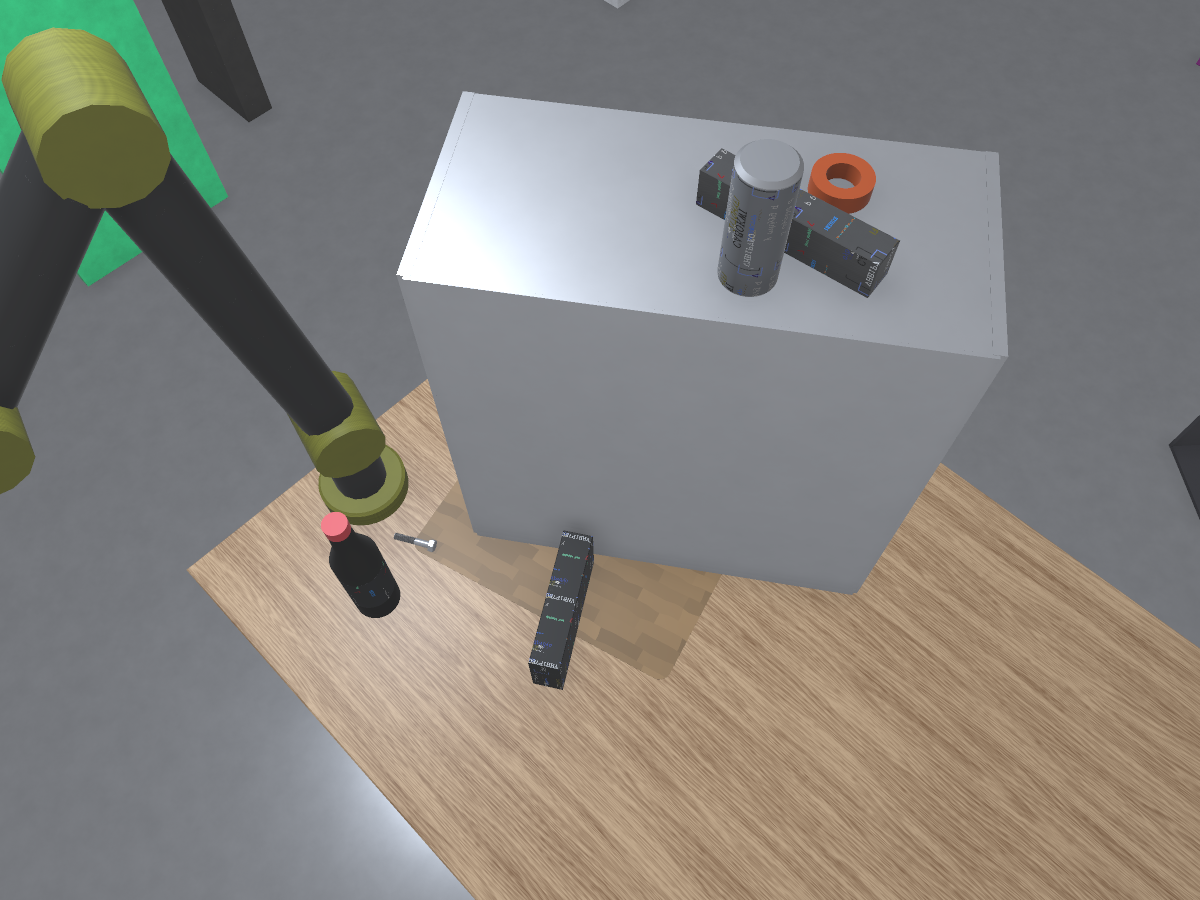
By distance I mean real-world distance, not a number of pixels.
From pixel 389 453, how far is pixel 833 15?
2630mm

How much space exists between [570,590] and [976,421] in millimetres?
1606

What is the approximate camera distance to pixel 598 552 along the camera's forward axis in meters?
1.279

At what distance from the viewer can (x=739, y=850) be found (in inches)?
43.30

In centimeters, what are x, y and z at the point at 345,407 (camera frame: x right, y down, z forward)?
(-30.7, -5.1, 113.1)

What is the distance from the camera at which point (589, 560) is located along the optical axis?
1.216 m

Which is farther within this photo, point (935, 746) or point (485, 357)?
point (935, 746)

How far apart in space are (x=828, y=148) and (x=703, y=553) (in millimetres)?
538

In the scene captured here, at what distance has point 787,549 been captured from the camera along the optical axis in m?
1.167

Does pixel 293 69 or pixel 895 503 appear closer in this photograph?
pixel 895 503

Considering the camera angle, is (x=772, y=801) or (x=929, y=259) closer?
(x=929, y=259)

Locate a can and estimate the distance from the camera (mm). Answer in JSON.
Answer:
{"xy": [759, 216], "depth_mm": 724}

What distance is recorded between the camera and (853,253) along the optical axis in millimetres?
783

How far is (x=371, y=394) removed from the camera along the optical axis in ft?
8.052

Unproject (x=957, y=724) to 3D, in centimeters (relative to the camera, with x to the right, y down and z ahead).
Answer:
(44.6, 34.2, 116.9)

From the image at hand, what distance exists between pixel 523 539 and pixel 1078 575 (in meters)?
0.752

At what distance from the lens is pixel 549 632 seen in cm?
114.1

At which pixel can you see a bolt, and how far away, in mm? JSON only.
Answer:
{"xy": [417, 541], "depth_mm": 1284}

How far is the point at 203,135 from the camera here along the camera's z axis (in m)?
2.936
